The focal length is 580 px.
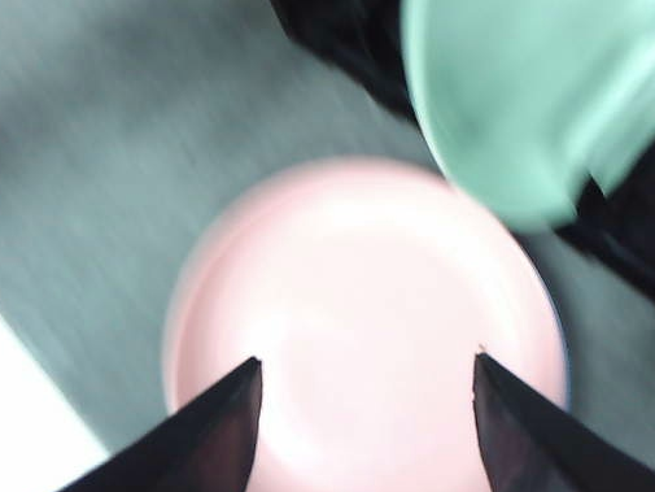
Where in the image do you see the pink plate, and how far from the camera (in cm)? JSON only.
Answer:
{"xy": [367, 340], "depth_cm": 32.8}

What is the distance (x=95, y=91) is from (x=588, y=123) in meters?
0.326

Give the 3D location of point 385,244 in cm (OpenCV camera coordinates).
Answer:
(3.4, -0.1, 34.0)

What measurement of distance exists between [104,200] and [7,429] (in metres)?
0.150

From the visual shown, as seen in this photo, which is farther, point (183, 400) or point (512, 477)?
point (183, 400)

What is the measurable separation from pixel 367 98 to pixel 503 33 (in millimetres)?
121

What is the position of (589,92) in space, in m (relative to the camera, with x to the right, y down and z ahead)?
(0.143, -0.084, 0.311)

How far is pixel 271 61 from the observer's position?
398 millimetres

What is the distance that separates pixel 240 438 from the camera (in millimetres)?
108

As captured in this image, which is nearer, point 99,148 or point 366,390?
point 366,390

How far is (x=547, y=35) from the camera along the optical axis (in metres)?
0.288

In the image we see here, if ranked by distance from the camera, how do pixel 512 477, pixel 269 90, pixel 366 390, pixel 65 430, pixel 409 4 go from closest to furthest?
pixel 512 477, pixel 409 4, pixel 366 390, pixel 65 430, pixel 269 90

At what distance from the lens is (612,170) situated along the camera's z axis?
30.2 centimetres

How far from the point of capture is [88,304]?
0.378 m

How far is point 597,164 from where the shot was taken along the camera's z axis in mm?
304

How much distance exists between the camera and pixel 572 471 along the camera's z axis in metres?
0.075

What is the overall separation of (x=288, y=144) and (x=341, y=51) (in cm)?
6.7

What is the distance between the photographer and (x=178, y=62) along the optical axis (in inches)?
16.25
